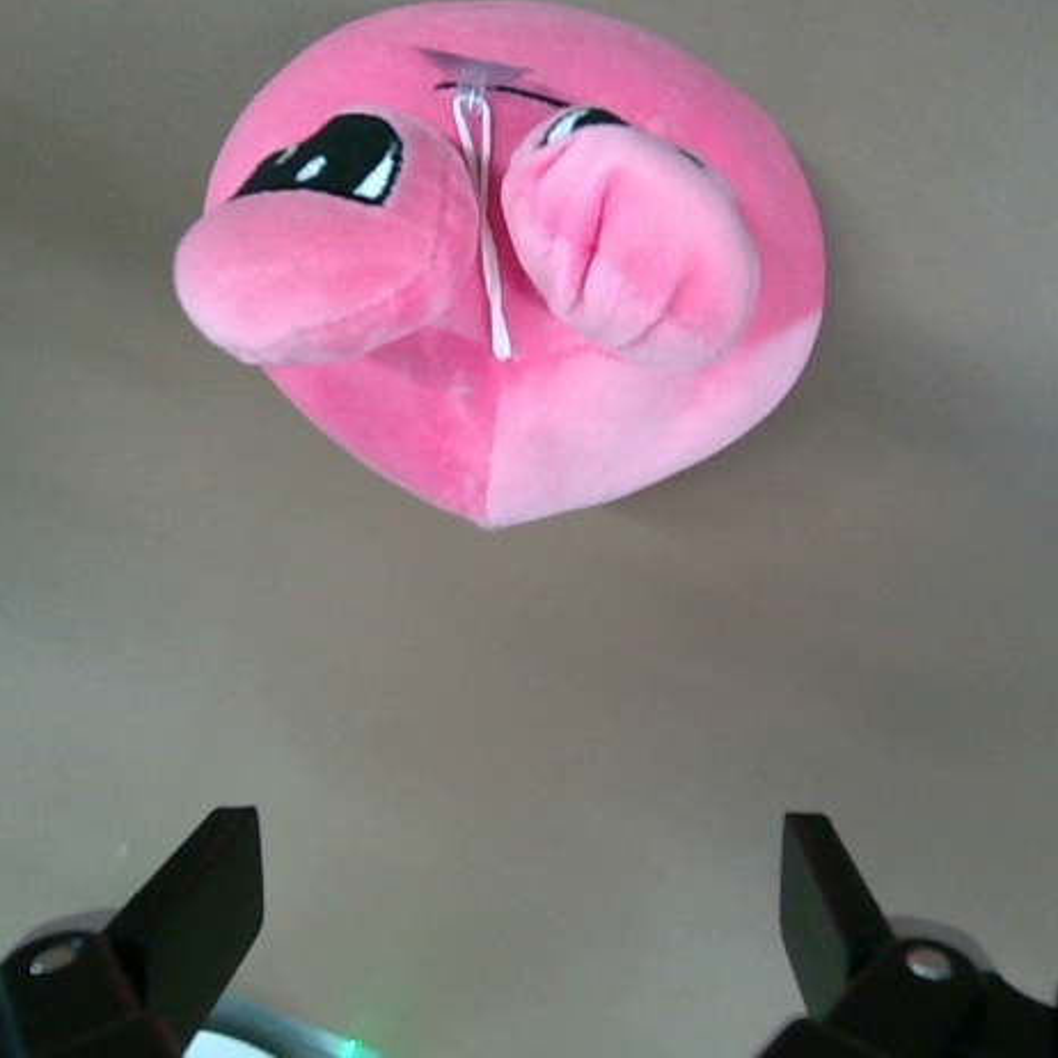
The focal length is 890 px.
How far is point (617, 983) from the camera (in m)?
0.51
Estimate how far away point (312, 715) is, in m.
0.45
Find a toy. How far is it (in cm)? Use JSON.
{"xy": [504, 319], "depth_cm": 20.0}
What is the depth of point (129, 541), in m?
0.42
